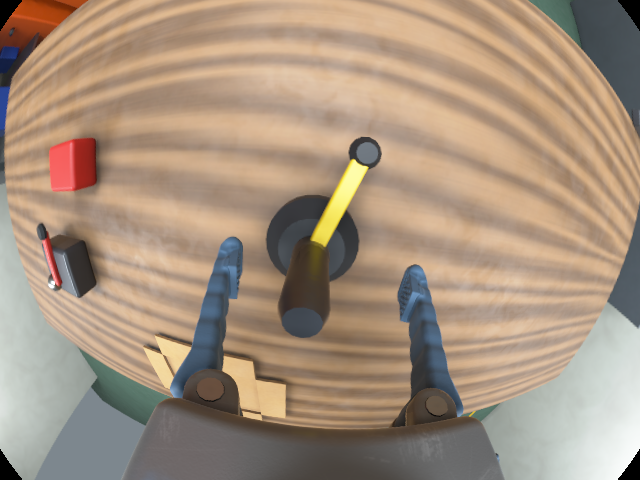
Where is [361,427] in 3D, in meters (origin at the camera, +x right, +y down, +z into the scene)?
(0.095, 0.430, 0.400)

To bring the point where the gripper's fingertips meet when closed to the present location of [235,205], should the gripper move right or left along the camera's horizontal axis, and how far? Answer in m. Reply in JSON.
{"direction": "left", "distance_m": 0.091}

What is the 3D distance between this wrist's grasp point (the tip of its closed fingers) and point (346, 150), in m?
0.114

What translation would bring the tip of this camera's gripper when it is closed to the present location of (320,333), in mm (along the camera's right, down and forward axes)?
(-2, 100, 110)

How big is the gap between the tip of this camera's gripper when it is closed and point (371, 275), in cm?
9.6

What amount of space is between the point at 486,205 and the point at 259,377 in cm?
41.4

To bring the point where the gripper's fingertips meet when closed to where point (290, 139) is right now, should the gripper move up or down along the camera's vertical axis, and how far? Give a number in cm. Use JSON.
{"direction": "up", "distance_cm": 11.8}

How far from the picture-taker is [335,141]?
20.3cm

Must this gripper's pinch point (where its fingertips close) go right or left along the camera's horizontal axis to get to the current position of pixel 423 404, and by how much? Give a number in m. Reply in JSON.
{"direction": "right", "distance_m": 0.033}

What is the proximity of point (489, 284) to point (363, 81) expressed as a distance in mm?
300

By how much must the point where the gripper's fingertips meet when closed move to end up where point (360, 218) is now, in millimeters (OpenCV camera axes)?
(38, -44, 54)

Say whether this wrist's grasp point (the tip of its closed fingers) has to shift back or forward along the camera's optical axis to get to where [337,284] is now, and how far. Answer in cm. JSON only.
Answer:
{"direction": "forward", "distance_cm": 8.2}

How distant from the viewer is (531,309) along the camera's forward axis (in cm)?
27.9

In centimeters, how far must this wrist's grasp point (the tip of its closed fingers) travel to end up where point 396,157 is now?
12.9

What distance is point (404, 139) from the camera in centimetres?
20.0

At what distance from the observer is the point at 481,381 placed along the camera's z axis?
35.0 cm

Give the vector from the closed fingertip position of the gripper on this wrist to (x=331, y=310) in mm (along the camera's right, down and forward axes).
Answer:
(11, 63, 95)

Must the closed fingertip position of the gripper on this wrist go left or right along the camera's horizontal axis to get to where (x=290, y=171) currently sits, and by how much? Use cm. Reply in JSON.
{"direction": "left", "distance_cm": 3.1}

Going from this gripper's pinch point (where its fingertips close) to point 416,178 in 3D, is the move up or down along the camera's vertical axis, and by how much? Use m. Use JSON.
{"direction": "up", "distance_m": 0.085}

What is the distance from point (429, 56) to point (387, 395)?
0.508 meters
